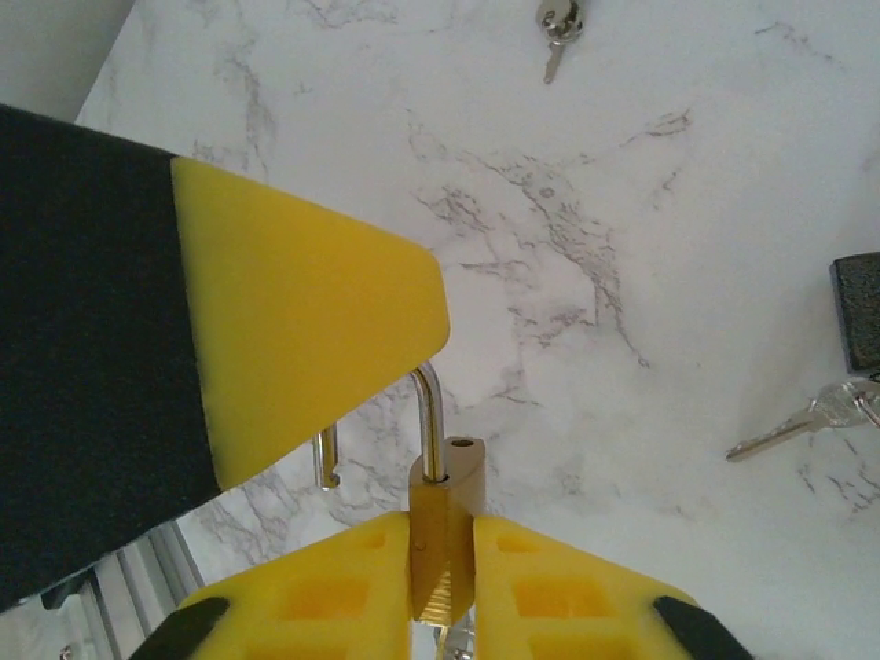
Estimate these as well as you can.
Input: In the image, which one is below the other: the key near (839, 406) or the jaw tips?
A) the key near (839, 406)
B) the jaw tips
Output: B
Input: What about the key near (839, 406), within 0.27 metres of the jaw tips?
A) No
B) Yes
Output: B
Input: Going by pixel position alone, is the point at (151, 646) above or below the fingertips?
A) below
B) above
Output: A
